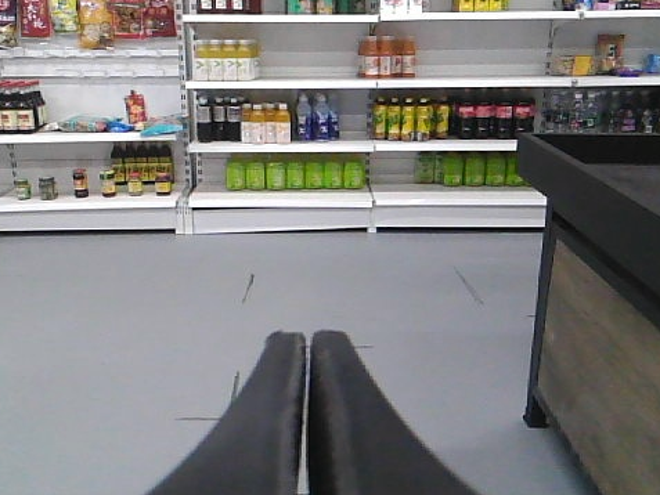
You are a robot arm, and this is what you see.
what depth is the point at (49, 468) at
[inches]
~63.3 inches
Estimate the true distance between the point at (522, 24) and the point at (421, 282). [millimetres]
~1507 millimetres
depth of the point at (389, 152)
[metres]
~3.537 metres
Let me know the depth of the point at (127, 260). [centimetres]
~289.1 centimetres
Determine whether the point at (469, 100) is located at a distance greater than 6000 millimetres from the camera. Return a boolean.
False
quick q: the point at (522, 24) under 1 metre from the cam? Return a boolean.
False
